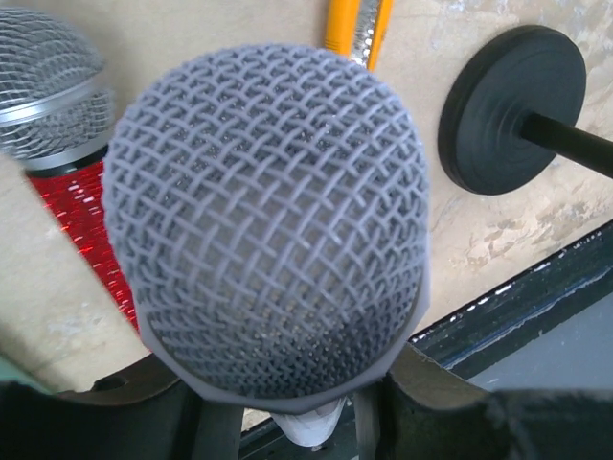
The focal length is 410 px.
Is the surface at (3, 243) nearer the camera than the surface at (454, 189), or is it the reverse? The surface at (3, 243) is in front.
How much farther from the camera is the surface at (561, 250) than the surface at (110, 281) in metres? It's 0.195 metres deeper.
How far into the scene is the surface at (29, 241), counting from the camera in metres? Somewhere near 0.203 metres.
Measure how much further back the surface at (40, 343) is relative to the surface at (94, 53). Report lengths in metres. 0.085 metres more distance.
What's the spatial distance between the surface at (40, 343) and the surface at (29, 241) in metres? ~0.067 metres
